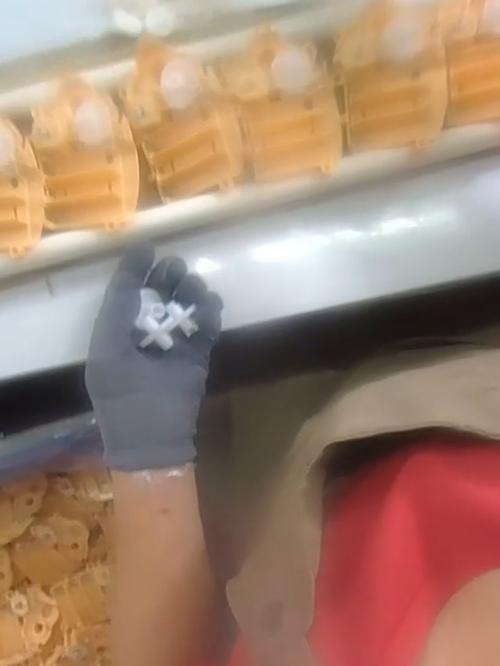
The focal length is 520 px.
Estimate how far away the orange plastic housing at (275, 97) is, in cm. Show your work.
Edges: (262, 29), (307, 177)
Physical size ≈ 10.8 cm
Size in the image = sqrt((307 - 262)^2 + (177 - 29)^2) = 155 px
Depth = focal length * physical size / size in the image = 520 * 10.8 / 155 = 36.2 cm
